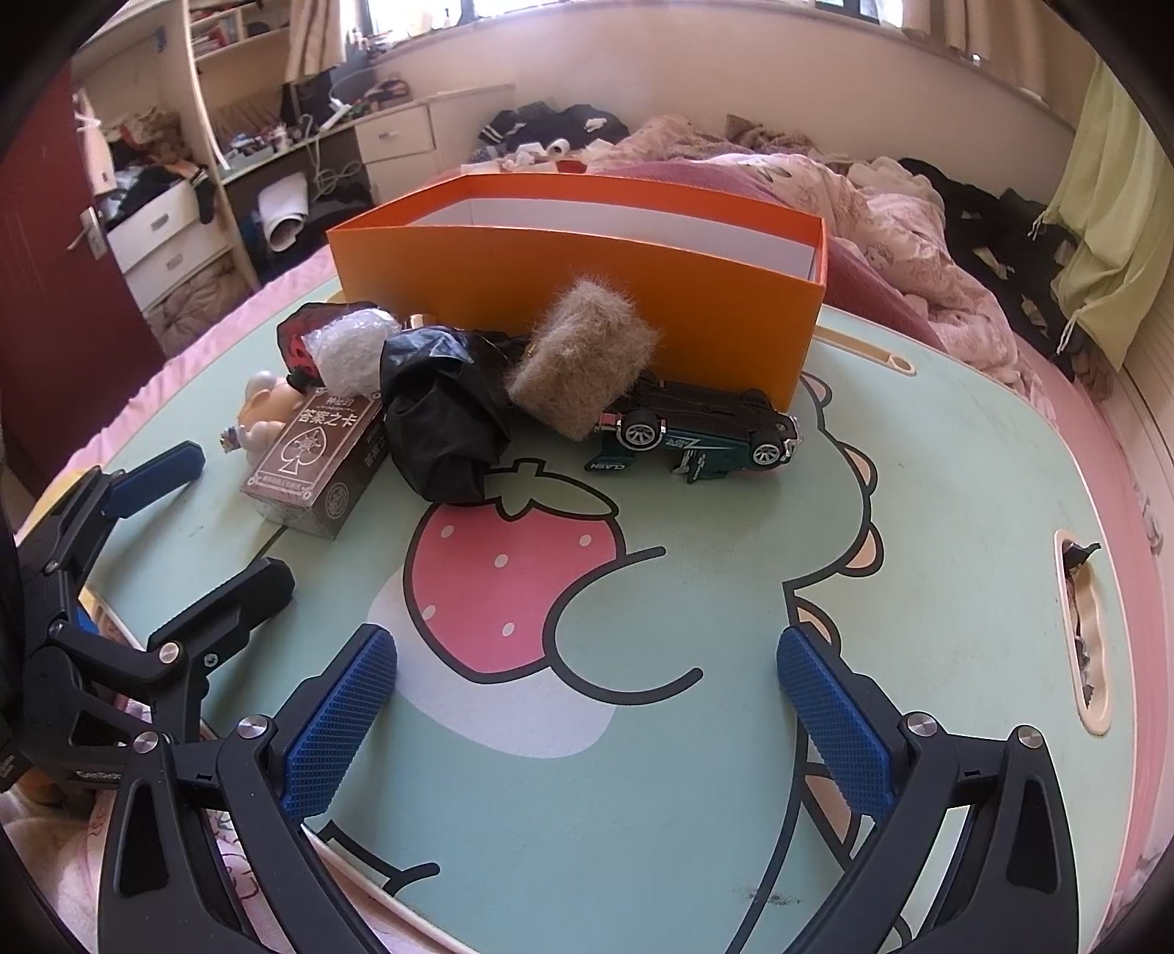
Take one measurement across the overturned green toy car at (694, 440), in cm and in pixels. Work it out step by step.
Actual span ≈ 3.4 cm
Endpoints: (689, 483), (701, 387)
Span in pixels = √((701 − 689)² + (483 − 387)²) = 97 px
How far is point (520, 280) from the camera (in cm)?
15.7
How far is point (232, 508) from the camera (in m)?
0.144
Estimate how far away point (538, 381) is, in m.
0.130
